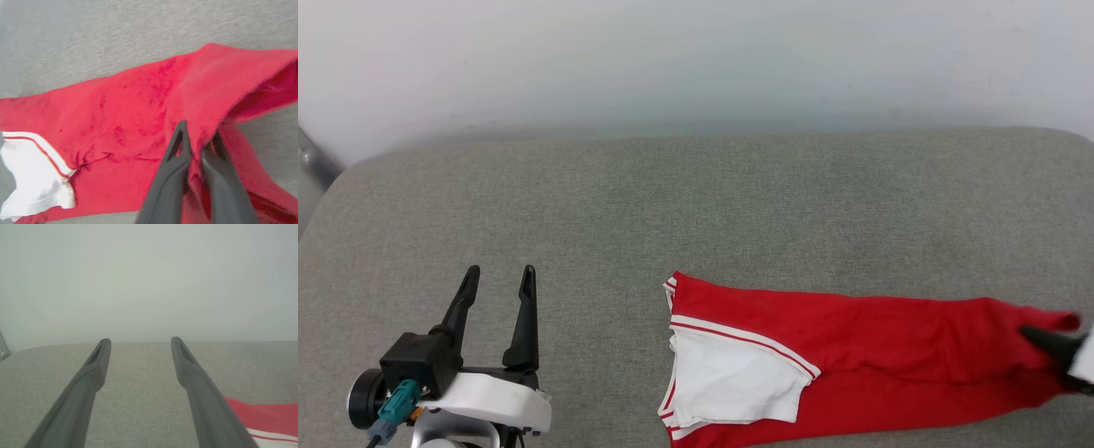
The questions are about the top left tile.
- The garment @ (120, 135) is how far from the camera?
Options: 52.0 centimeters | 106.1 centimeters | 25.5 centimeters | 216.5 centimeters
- 25.5 centimeters
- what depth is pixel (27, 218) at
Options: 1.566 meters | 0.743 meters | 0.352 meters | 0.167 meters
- 0.352 meters
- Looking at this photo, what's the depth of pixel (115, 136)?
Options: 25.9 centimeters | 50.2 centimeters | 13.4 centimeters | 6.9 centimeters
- 25.9 centimeters
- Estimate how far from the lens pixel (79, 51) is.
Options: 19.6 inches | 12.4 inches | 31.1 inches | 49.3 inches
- 12.4 inches
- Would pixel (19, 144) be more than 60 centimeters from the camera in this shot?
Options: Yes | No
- No
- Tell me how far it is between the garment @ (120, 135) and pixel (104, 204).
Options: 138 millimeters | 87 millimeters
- 87 millimeters
